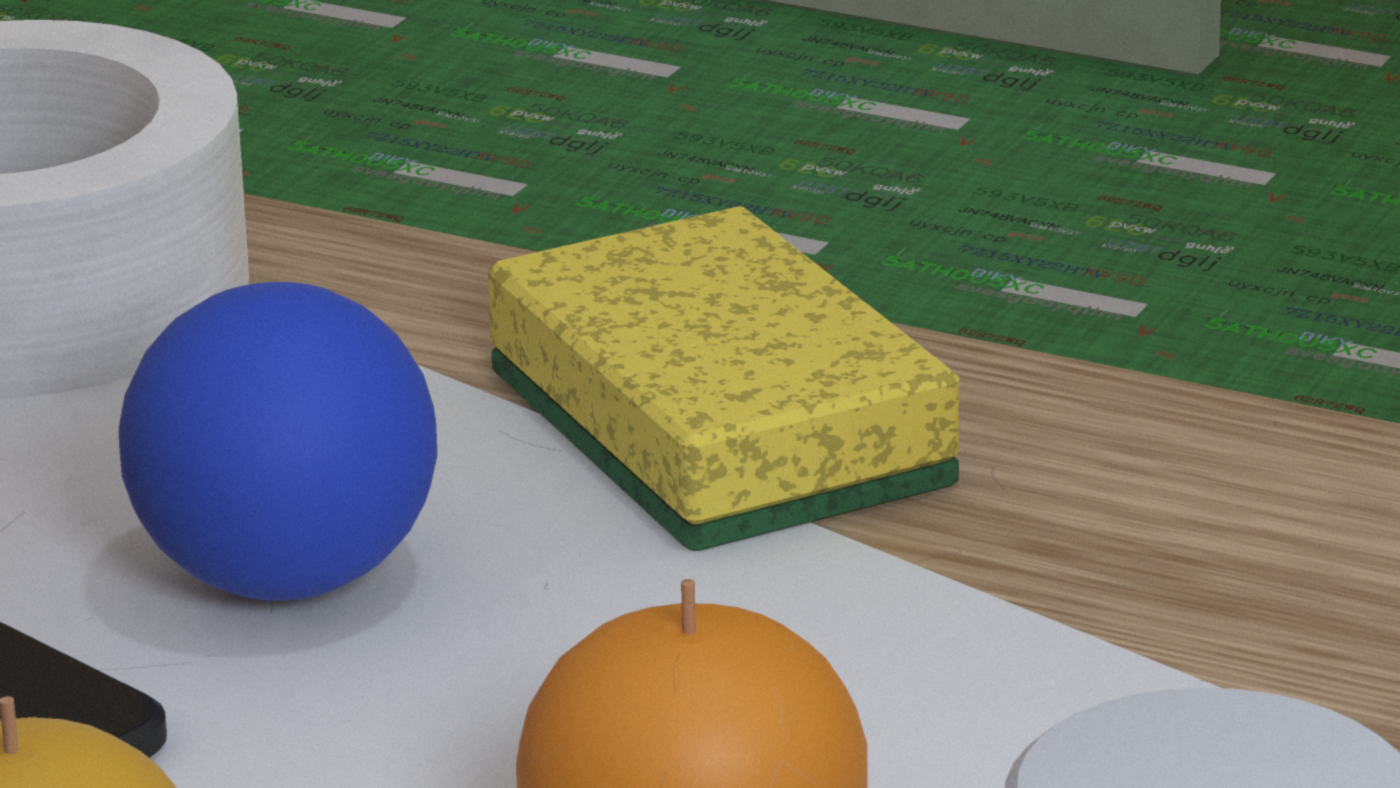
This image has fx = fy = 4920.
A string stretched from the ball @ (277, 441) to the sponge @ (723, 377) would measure 0.115 m.
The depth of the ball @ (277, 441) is 0.999 m.
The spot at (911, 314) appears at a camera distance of 2.585 m.
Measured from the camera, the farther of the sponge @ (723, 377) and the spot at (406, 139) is the spot at (406, 139).
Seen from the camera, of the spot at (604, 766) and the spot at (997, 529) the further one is the spot at (997, 529).
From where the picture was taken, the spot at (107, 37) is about 1.196 m away.
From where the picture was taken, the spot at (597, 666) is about 0.897 m away.
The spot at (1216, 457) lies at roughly 1.091 m from the camera.
